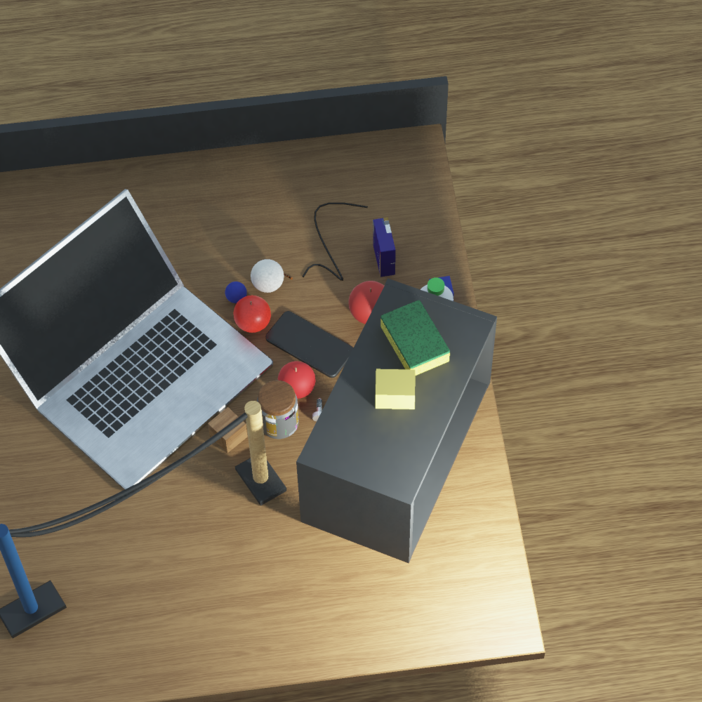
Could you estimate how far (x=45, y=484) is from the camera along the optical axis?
10.491ft

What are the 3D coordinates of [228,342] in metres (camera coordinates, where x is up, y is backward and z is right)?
(0.014, -3.329, -0.220)

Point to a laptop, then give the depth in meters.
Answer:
(121, 345), 3.328 meters

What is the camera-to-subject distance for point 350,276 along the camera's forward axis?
341.4 centimetres

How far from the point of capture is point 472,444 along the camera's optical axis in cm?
322.9

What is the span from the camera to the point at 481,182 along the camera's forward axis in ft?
14.195

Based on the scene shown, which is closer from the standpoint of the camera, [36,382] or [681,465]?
[36,382]

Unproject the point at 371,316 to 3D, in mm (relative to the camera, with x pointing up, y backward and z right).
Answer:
(58, -3110, 35)

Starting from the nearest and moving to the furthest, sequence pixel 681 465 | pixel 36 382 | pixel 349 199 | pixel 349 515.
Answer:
pixel 349 515 < pixel 36 382 < pixel 349 199 < pixel 681 465

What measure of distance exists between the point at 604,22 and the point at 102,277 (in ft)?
5.925

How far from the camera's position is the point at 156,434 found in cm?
323.3

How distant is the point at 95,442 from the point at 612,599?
1174 millimetres

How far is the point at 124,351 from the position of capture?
10.895 feet

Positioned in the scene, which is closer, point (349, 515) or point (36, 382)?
point (349, 515)

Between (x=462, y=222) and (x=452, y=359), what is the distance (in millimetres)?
1246

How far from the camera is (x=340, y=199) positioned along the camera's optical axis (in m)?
3.506

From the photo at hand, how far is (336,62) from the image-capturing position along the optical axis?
177.94 inches

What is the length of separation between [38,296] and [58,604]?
1.769 ft
